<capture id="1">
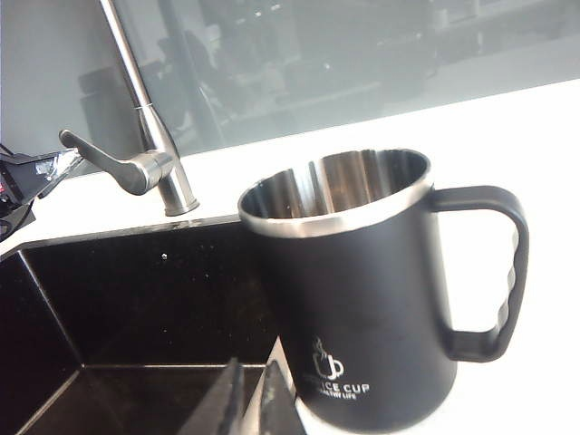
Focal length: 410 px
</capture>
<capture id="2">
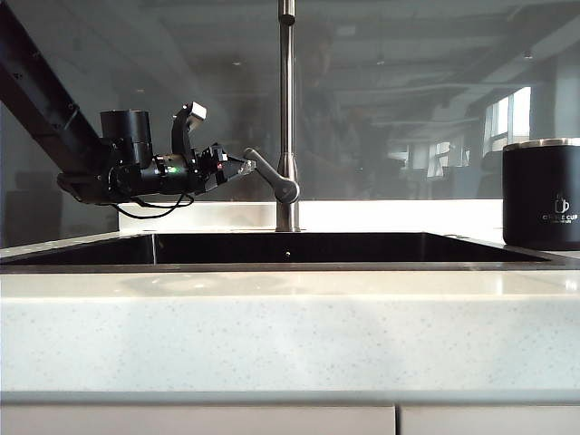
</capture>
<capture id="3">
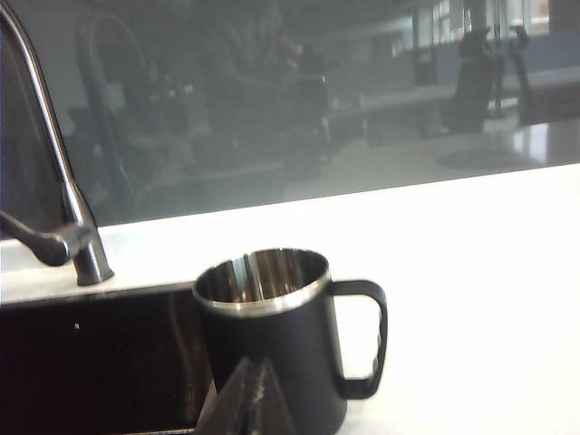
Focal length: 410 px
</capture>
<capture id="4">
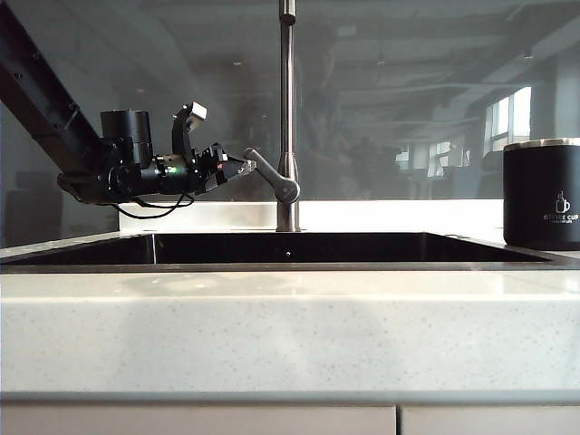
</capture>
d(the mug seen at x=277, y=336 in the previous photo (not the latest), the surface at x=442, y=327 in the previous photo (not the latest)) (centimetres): 20
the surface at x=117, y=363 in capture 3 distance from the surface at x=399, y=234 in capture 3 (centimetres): 40
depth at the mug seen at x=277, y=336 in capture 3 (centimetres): 22
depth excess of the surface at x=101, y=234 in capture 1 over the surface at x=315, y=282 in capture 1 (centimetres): 36
